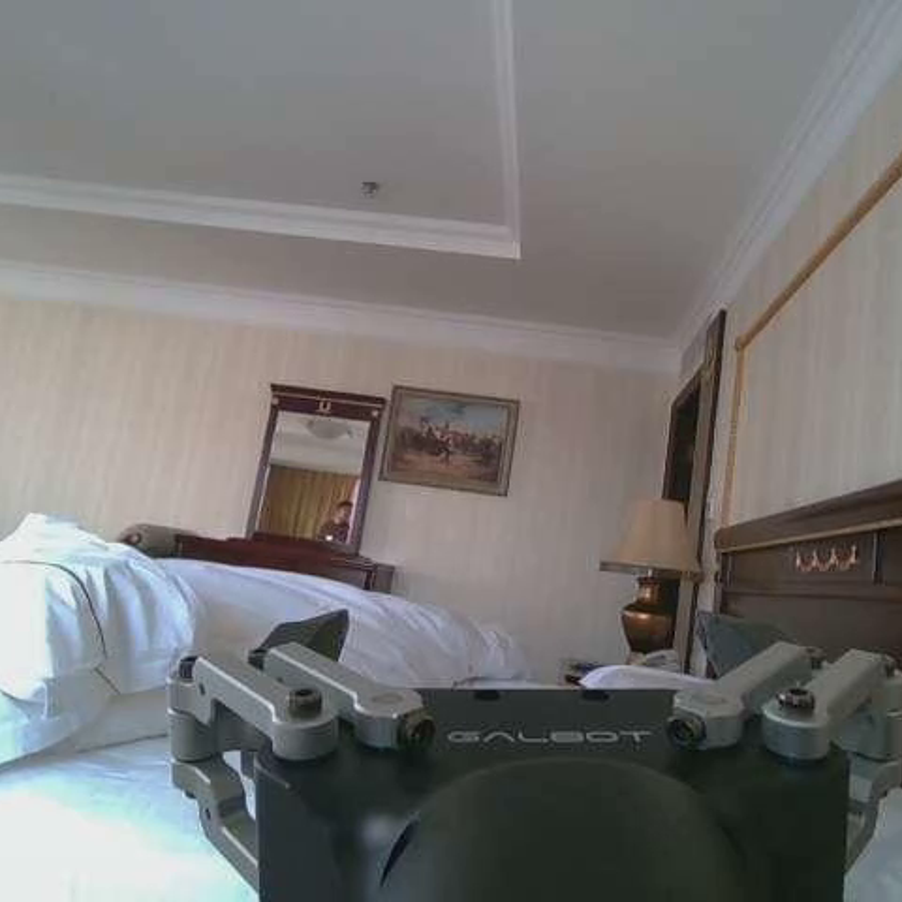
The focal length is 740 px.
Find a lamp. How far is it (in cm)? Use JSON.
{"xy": [656, 553], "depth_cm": 295.9}
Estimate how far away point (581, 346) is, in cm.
455.7
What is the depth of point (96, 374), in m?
4.71
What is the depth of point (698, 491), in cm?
328.3
